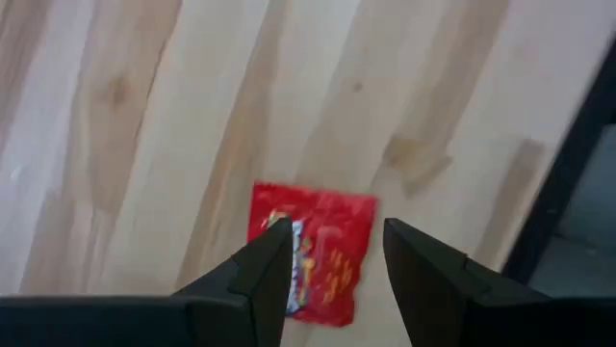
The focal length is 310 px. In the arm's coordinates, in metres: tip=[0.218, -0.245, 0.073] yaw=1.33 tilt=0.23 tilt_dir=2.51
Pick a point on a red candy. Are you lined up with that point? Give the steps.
Red candy: at (313, 253)
Spot straight below the gripper: (317, 192)
Error right in the image ~ -0.002 m
Error up in the image ~ -0.037 m
Image right, in the arm's axes = (cos(yaw), sin(yaw)) = (cos(1.33), sin(1.33)) = (0.238, 0.971)
Image up, in the arm's axes = (-sin(yaw), cos(yaw)) = (-0.971, 0.238)
Move = error right * image right + error up * image up = -0.002 * (0.238, 0.971) + (-0.037) * (-0.971, 0.238) = (0.035, -0.011) m
Target = tip + move = (0.218, -0.245) + (0.035, -0.011) = (0.253, -0.256) m
Distance to move = sqrt(0.035**2 + (-0.011)**2) = 0.037 m
Lined up (within 0.02 m)? 0.037 >= 0.02, so no
